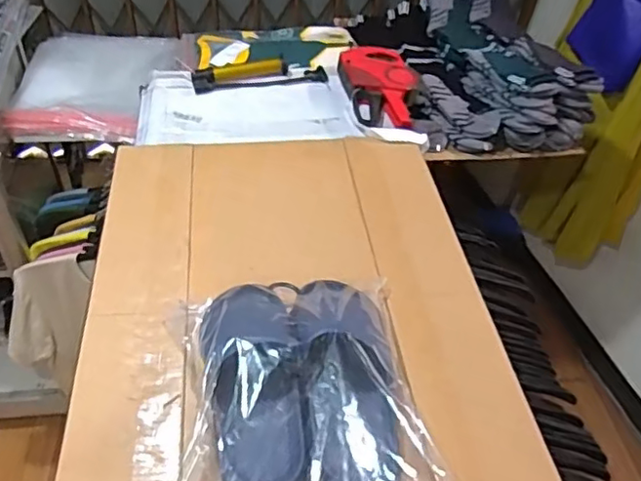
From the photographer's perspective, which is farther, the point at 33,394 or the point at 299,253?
the point at 33,394

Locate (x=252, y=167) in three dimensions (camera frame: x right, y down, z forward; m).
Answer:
(-0.111, -0.118, 0.950)

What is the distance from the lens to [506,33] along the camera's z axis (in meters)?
1.417

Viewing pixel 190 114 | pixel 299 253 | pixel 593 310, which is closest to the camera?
pixel 299 253

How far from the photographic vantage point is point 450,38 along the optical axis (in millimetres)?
1413

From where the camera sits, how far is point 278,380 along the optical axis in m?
0.600

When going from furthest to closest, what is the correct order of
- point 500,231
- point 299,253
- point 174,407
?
point 500,231 → point 299,253 → point 174,407

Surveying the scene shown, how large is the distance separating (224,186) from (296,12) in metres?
1.464

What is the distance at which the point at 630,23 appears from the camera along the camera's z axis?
144.7 centimetres

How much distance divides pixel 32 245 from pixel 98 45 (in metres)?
0.540

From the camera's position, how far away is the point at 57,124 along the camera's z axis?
1.106m

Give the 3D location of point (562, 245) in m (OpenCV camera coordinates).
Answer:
(0.686, 0.015, 1.774)

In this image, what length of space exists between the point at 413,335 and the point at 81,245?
73.7 centimetres

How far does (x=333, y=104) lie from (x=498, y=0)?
617mm

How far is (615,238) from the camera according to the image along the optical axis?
1.810m

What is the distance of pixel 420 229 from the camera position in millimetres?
862

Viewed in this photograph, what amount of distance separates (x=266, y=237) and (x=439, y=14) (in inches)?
34.79

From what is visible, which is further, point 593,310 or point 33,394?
point 593,310

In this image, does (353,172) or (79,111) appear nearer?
(353,172)

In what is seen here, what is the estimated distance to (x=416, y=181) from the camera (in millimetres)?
943

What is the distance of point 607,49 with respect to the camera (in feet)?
5.012

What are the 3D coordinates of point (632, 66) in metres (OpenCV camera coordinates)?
(0.723, -0.405, 1.468)

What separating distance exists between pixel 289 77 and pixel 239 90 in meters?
0.100
